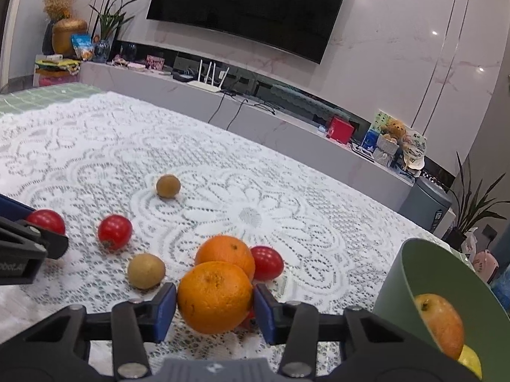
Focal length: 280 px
If a robot sorting these two by position mixed up its rule and ordered them right-to-left instead of left-to-right, which comes first, the apple located at x=439, y=314 or the brown fruit located at x=168, y=185?
Options: the brown fruit | the apple
-> the apple
Camera's view: is rightward or leftward the way to push the apple located at x=439, y=314 so it ends up touching the brown fruit located at x=168, y=185?
Options: rightward | leftward
-> leftward
